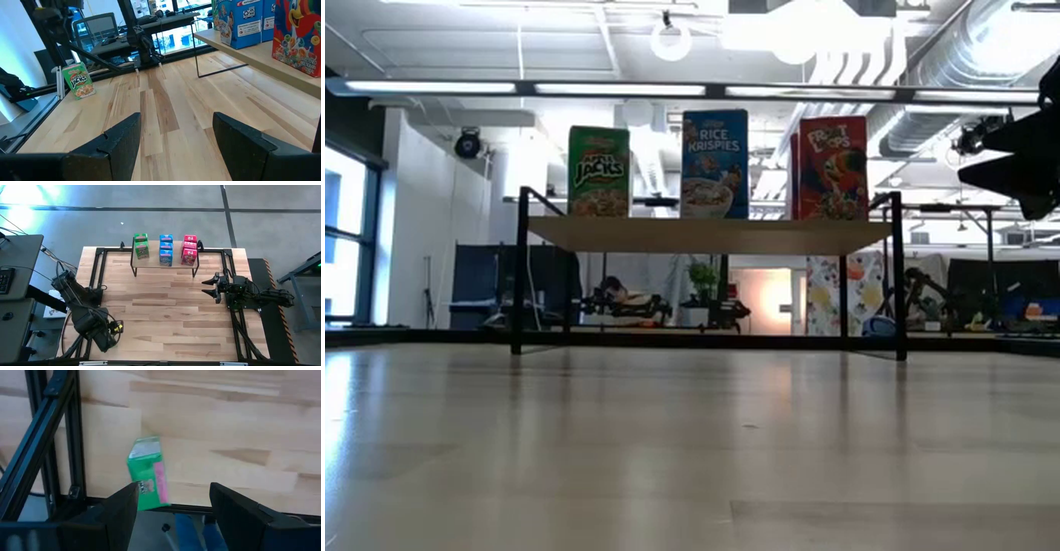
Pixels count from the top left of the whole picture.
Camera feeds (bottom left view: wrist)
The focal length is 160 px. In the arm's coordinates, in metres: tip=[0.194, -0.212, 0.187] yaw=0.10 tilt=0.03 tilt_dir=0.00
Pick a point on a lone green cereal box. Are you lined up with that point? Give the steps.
Lone green cereal box: pixel (147, 472)
Spot straight below the gripper: (164, 434)
Error right in the image: about -0.025 m
Error up in the image: about -0.023 m
Image right, in the arm's axes = (cos(yaw), sin(yaw)) = (cos(0.10), sin(0.10)) = (0.995, 0.100)
Image up, in the arm's axes = (-sin(yaw), cos(yaw)) = (-0.100, 0.995)
Move = error right * image right + error up * image up = -0.025 * (0.995, 0.100) + (-0.023) * (-0.100, 0.995) = (-0.023, -0.025) m
Goal = tip + move = (0.194, -0.212) + (-0.023, -0.025) = (0.171, -0.237) m
Length of the move = sqrt((-0.023)^2 + (-0.025)^2) = 0.034 m
Lined up (within 0.02 m)? 0.034 >= 0.02, so no
